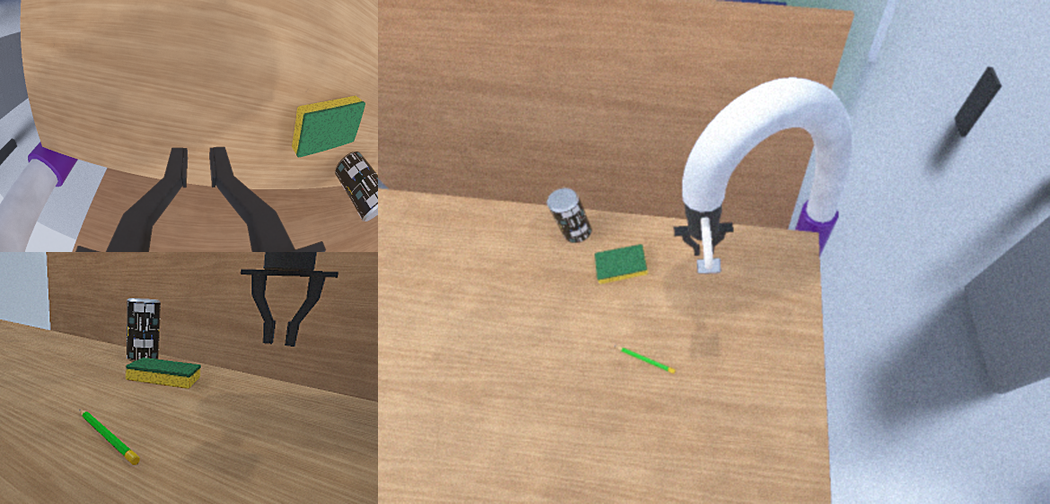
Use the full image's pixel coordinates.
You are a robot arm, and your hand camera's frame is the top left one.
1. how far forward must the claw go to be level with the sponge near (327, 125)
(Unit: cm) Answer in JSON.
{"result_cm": 6.1}
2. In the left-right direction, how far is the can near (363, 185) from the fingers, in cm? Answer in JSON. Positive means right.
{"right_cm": 26.4}
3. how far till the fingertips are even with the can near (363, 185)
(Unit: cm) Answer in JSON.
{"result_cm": 1.3}
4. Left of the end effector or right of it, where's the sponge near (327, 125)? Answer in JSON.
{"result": "right"}
